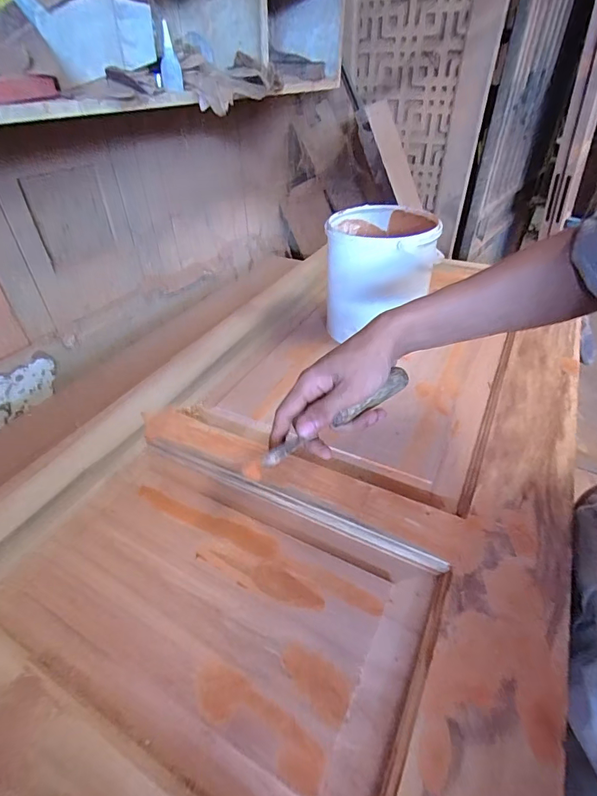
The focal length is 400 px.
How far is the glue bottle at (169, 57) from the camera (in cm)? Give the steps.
Edge pixels: (163, 19), (174, 92)
Physical span ≈ 13.0 cm
Span in the image = √((174 - 163)² + (92 - 19)²) = 74 px
Depth = focal length × physical span / span in the image = 400 × 13.0 / 74 = 70.3 cm
